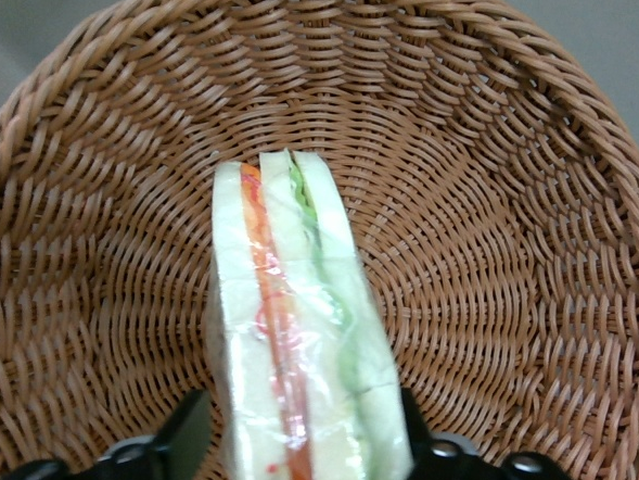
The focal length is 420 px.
how far apart the sandwich at pixel column 296, row 342 and the spot at column 458, row 348
I need it in centimetres. Just the number.
=> 11.4
how far apart the spot at column 265, row 7 and the spot at column 30, row 39
I need it in centimetres. Just the number.
=> 12.6
how far apart the spot at column 557, row 349 and the spot at column 256, row 317
I need it in centimetres. Just the number.
=> 15.4
how far apart the spot at column 365, row 99 and the spot at column 174, row 402
I need it in centimetres. Just the number.
=> 17.3
